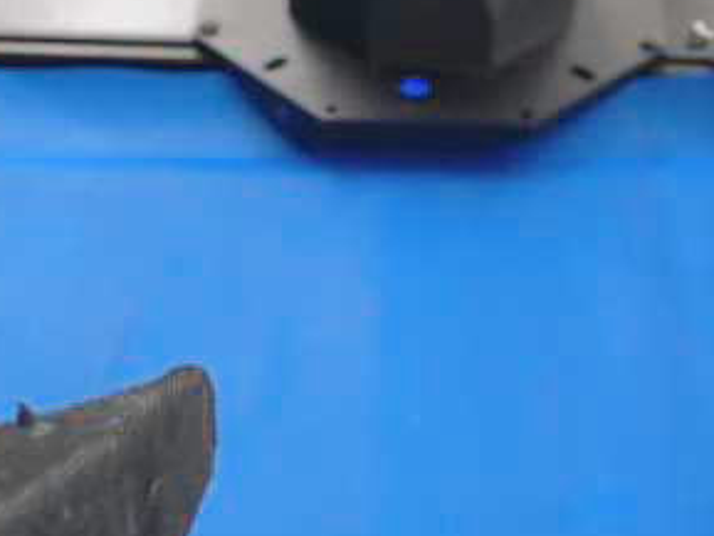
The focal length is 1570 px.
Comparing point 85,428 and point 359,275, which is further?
point 359,275

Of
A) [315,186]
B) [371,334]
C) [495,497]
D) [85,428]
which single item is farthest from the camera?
[315,186]

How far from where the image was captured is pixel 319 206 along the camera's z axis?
0.631 meters

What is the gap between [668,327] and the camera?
582 mm

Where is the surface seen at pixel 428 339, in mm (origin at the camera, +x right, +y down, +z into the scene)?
(26, 26, 578)

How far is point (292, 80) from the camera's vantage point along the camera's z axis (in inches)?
25.66

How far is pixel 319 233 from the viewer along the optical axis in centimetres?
61.9

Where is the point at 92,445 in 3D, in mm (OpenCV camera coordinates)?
(-22, 15, 135)

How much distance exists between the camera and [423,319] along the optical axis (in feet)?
1.922

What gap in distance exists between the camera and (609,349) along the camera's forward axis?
575 millimetres

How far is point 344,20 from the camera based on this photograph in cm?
65.7

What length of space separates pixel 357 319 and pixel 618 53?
0.578ft

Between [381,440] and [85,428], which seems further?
[381,440]

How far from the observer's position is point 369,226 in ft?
2.041

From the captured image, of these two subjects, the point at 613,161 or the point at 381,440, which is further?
the point at 613,161

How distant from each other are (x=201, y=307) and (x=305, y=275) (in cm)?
4.2

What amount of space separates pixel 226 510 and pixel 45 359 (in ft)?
0.322

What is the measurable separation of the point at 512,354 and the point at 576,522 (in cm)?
7.9

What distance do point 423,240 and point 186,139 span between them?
0.368 ft

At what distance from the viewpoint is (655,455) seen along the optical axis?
0.538 meters

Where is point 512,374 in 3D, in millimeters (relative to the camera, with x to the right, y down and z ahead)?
(56, 38, 566)

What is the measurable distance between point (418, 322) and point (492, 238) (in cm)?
5.5

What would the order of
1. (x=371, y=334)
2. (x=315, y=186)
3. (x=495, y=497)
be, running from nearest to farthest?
1. (x=495, y=497)
2. (x=371, y=334)
3. (x=315, y=186)
